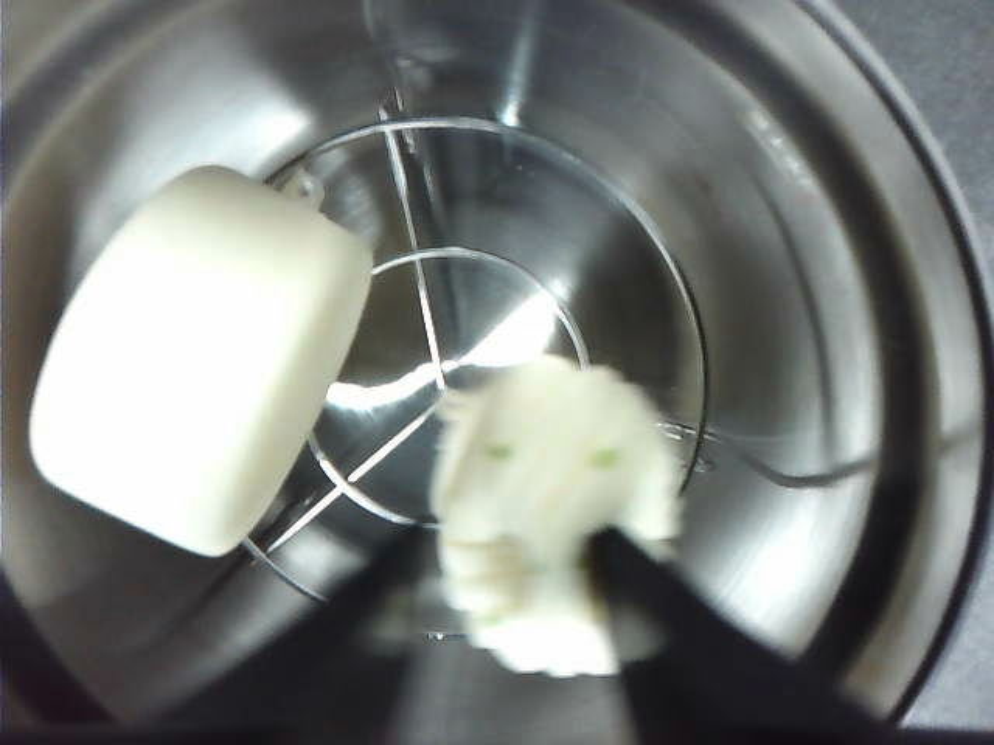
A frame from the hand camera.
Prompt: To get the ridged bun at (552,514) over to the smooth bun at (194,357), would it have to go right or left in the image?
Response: Left.

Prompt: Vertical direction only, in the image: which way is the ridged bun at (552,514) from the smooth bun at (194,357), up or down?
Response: Down.

